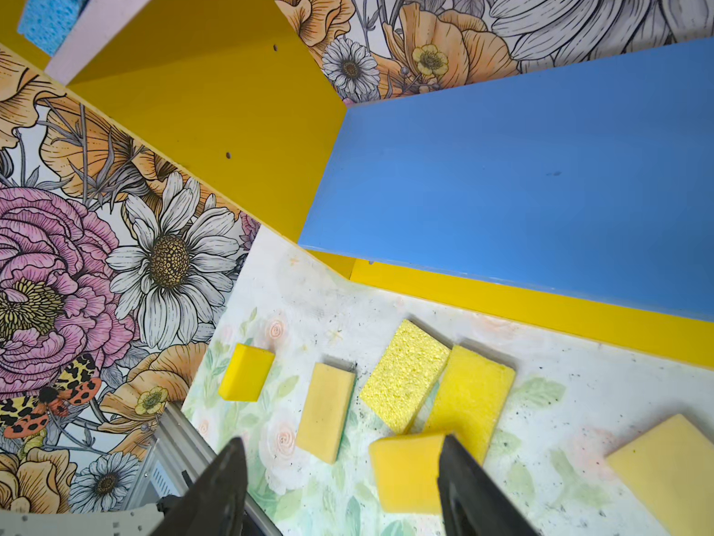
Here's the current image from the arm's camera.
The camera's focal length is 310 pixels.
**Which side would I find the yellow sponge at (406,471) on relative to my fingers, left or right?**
right

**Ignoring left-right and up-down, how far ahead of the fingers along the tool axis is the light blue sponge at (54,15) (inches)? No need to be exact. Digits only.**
6

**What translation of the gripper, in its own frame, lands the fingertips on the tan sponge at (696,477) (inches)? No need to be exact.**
right by 11; down by 6; forward by 3

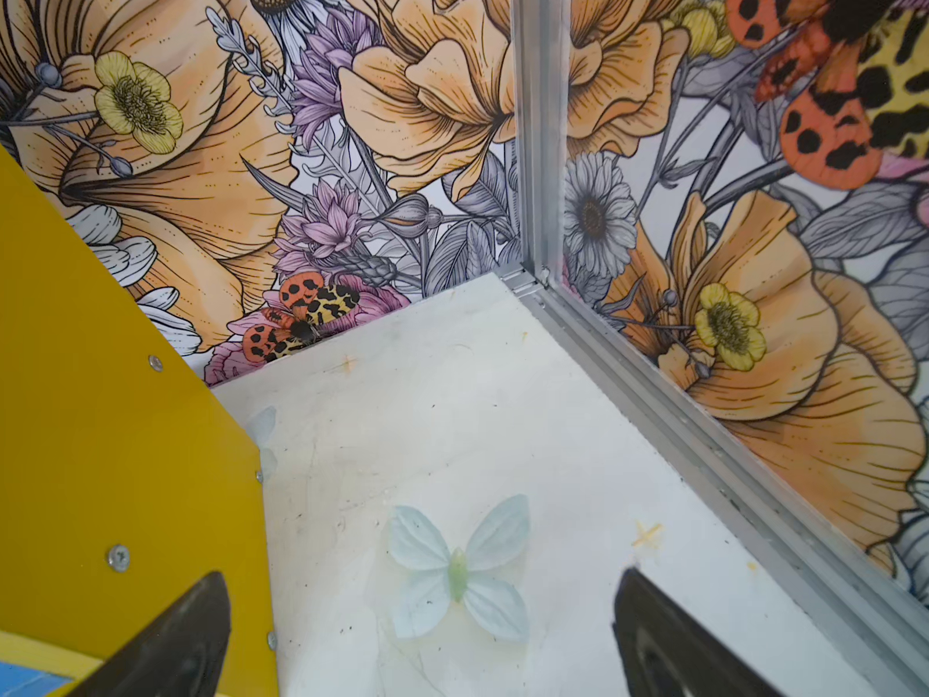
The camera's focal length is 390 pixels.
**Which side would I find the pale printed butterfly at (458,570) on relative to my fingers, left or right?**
right

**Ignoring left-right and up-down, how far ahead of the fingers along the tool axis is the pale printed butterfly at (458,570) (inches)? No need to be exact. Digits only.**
5

